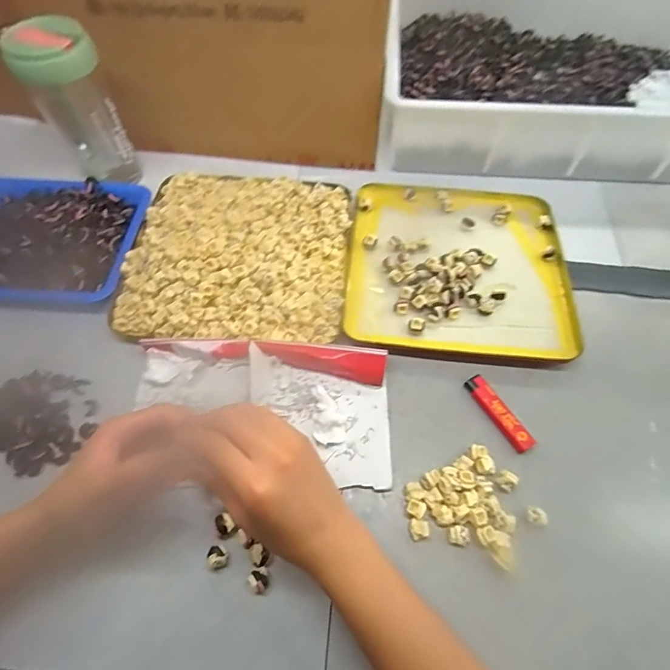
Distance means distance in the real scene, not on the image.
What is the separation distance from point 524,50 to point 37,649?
0.923 metres

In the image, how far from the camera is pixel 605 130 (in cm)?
49.1

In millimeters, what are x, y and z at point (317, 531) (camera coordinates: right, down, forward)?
(-11, 129, 278)

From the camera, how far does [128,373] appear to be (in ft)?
1.352

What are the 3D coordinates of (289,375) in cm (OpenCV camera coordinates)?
(-4.5, 3.9, 41.2)

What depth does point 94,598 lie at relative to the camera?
12.33 inches

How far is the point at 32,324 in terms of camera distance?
1.436ft

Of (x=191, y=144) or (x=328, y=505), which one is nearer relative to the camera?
(x=328, y=505)

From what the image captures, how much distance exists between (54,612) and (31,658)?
0.029 m

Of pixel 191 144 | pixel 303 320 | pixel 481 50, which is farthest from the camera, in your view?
pixel 481 50

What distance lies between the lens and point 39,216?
46.5 centimetres

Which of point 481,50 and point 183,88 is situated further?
point 481,50

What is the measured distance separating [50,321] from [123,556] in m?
0.255

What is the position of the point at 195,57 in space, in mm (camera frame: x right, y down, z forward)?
(-165, -328, 499)

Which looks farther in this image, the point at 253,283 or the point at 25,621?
the point at 253,283

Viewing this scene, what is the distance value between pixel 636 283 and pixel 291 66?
46.8cm

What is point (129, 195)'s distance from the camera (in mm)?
513

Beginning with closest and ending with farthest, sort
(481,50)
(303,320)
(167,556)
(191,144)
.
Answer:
(167,556), (303,320), (191,144), (481,50)

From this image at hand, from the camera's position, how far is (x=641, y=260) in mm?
490

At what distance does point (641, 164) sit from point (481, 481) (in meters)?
0.460

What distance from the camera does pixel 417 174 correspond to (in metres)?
0.578

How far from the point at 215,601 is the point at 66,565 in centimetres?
11.2

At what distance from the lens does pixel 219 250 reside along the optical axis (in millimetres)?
437
